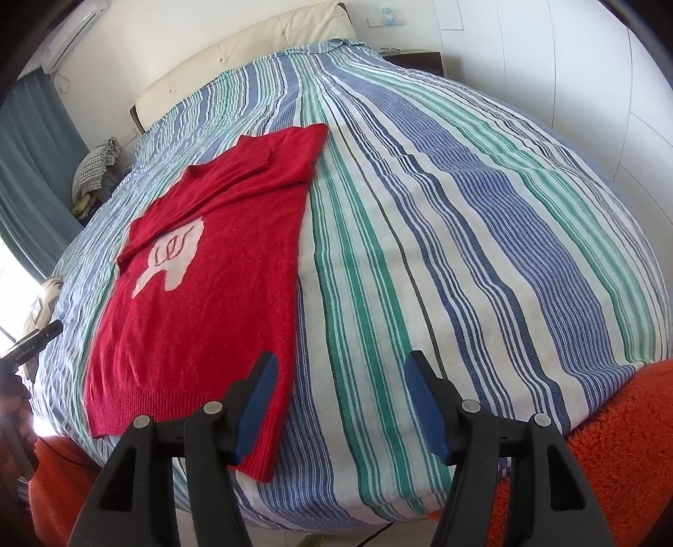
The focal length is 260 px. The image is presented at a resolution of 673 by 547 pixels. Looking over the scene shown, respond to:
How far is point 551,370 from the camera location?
0.106 m

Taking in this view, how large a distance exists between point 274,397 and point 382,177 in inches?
8.52

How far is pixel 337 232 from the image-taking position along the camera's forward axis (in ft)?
0.693

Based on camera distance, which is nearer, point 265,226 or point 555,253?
point 555,253

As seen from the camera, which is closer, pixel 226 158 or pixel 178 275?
pixel 178 275

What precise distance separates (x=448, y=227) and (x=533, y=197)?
0.310ft

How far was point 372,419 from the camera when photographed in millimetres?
126

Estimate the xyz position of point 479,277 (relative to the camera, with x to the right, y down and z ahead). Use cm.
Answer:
(9.2, -0.8, 15.3)

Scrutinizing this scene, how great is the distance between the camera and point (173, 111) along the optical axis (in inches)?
44.23

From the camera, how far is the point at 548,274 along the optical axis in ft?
0.437

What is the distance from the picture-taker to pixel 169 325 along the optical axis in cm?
20.1

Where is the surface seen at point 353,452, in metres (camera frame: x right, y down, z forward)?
(0.008, 0.090, 0.123)

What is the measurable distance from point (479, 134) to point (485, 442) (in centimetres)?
32.0

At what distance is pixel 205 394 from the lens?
15.6 centimetres

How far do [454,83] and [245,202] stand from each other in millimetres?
469

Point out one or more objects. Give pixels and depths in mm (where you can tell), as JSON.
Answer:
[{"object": "sweater", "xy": [202, 303], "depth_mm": 202}, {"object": "orange fuzzy cover", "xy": [609, 441]}]

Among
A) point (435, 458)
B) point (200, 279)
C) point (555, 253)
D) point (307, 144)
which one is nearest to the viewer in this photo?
point (435, 458)

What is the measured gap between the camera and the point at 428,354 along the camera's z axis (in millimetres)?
135
